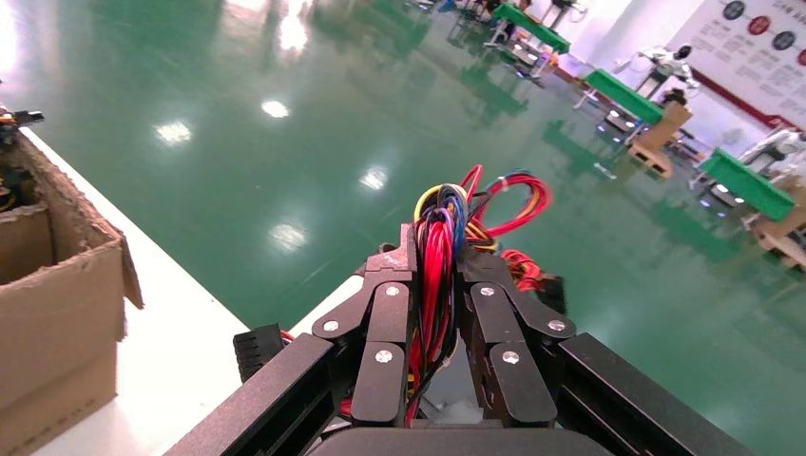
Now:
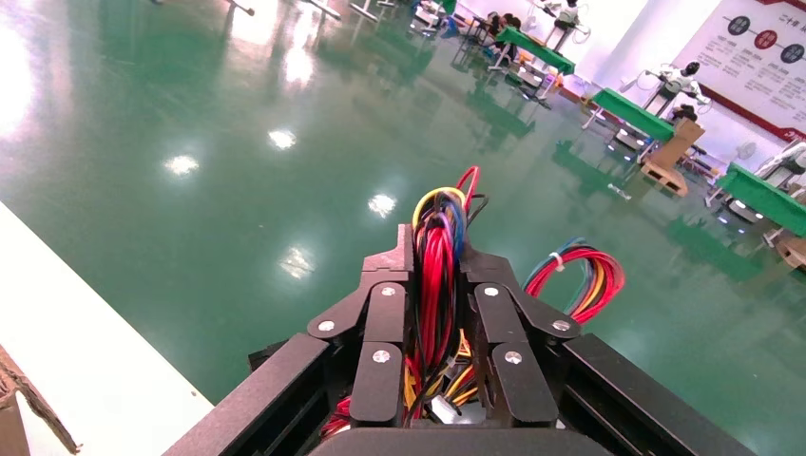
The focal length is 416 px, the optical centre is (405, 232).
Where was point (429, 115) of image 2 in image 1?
[422, 89]
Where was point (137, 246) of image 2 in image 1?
[139, 202]
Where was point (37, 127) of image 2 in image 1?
[38, 85]
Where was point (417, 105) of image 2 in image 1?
[411, 79]
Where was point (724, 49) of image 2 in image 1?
[718, 34]
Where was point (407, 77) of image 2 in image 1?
[402, 50]
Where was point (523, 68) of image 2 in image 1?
[518, 46]
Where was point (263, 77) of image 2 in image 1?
[259, 44]
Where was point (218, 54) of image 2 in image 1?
[213, 19]
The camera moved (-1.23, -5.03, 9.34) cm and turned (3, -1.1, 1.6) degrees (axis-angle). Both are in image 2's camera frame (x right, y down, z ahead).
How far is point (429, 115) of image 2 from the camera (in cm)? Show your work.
Same point in image 1: (422, 89)
Lens distortion: small
Corrected for the turn = (422, 89) rotated by (-3, 1.1, -1.6) degrees = (426, 112)
Disparity in x = 426 - 429 = -3 px, too small to triangulate
Depth ≈ 315.7 cm
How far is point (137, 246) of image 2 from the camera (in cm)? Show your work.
Same point in image 1: (139, 202)
Lens distortion: small
Corrected for the turn = (139, 202) rotated by (-3, 1.1, -1.6) degrees = (150, 231)
Disparity in y = 231 - 246 = -15 px
Pixels from centre = 231 - 232 = -1 px
Depth = (focal length · move down - pixels from centre · move ahead) / disparity = (416 · (-5.03) - (-1) · 9.34) / (-15) = (-2092.48 - (-9.34)) / (-15) = -2083.14 / (-15) = 138.9 cm
